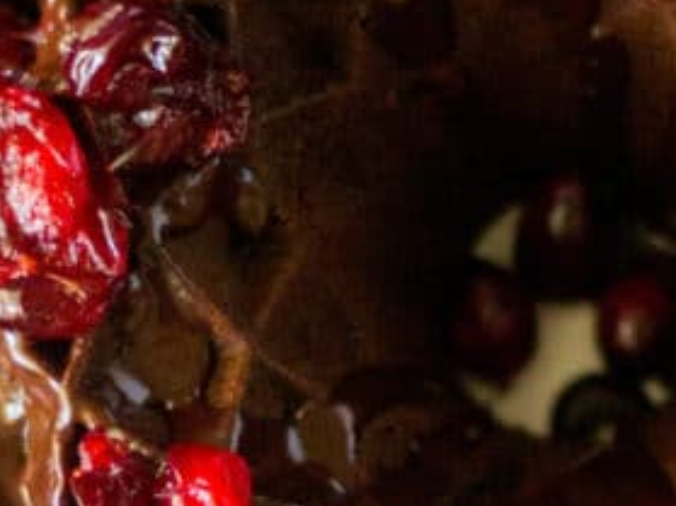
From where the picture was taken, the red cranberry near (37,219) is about 0.489 m away.
